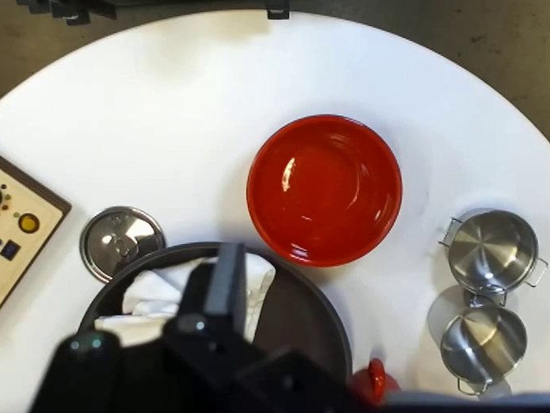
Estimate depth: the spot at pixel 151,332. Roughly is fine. 25 in
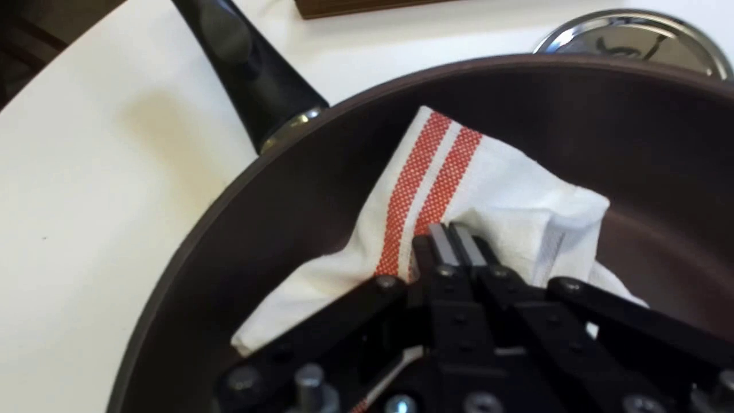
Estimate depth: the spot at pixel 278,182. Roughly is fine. 8 in
